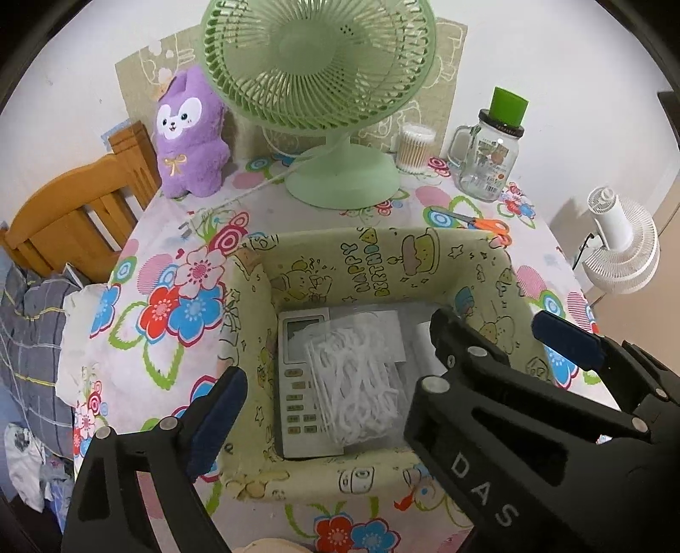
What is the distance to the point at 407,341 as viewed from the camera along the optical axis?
0.737ft

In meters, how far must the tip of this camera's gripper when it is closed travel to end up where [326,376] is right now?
0.047

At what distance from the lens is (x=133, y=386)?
0.198m

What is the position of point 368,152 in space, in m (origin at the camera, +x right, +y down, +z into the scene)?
(0.041, -0.234, 0.375)

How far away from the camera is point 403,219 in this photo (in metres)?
0.324

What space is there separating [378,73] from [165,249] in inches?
12.92

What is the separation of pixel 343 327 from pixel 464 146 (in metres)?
0.360

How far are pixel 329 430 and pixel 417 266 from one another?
13.7 cm

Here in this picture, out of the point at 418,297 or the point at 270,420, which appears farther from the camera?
the point at 418,297

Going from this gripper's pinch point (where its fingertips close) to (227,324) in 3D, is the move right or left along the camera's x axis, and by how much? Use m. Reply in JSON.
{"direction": "left", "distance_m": 0.064}

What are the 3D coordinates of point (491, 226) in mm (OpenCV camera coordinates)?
(215, -103, 326)

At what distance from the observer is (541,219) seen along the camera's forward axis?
35.2 cm

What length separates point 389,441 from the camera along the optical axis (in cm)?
18.2

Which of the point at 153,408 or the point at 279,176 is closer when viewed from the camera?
the point at 153,408

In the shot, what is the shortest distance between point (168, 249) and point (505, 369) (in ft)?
1.240

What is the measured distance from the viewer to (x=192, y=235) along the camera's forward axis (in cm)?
30.8

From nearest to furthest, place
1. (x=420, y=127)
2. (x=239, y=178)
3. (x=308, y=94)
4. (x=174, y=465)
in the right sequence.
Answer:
(x=174, y=465) < (x=308, y=94) < (x=420, y=127) < (x=239, y=178)

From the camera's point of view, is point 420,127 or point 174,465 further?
point 420,127

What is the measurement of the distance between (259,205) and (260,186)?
4.5 centimetres

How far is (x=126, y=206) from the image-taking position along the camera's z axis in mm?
429

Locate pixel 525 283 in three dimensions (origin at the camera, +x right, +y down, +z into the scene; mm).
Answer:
(233, -18, 275)

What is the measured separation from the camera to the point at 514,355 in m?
0.152

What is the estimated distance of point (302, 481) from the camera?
0.095 meters

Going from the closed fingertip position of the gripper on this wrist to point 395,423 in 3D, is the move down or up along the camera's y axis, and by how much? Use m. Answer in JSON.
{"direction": "down", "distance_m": 0.049}

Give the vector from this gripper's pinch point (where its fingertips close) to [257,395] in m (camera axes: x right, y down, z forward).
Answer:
(-0.053, 0.026, 0.018)

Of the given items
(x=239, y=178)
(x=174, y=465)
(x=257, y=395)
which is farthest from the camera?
(x=239, y=178)

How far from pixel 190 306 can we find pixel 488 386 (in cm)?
28.0
